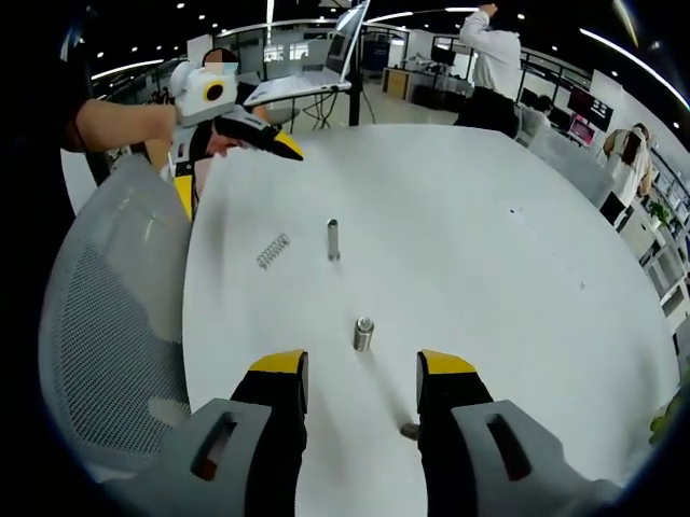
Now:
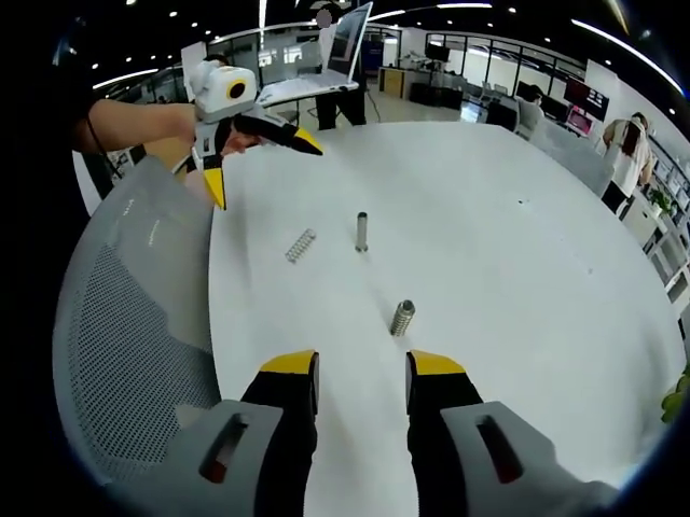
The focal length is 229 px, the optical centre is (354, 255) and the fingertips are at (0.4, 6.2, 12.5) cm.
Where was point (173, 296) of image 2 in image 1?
[155, 294]
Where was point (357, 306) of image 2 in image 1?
[323, 316]
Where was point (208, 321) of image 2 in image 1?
[181, 320]
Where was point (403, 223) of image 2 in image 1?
[382, 231]
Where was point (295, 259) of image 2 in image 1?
[267, 264]
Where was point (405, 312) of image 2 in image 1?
[364, 330]
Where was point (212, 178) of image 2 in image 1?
[182, 185]
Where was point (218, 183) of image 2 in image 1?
[187, 190]
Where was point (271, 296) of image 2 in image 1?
[240, 301]
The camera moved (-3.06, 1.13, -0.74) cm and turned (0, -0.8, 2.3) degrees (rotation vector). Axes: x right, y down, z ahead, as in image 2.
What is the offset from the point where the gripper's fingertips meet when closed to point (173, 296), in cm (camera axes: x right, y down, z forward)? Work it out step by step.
In image 1: (155, 294)
Lens distortion: too large to triangulate
Depth ≈ 21.9 cm
Right of the camera ≈ -23.0 cm
Down from the camera ≈ 5.3 cm
From the fingertips = (right, down, depth) − fingertips = (-23.0, 5.3, 21.9) − (0.4, 6.2, 12.5) = (-23.4, -0.9, 9.4) cm
Is that point where the fingertips would close? no
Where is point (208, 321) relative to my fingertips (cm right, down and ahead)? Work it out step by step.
In image 1: (181, 320)
Lens distortion: too large to triangulate
Depth ≈ 25.5 cm
Right of the camera ≈ -19.7 cm
Down from the camera ≈ 9.0 cm
From the fingertips = (right, down, depth) − fingertips = (-19.7, 9.0, 25.5) − (0.4, 6.2, 12.5) = (-20.1, 2.8, 13.0) cm
Is that point where the fingertips would close? no
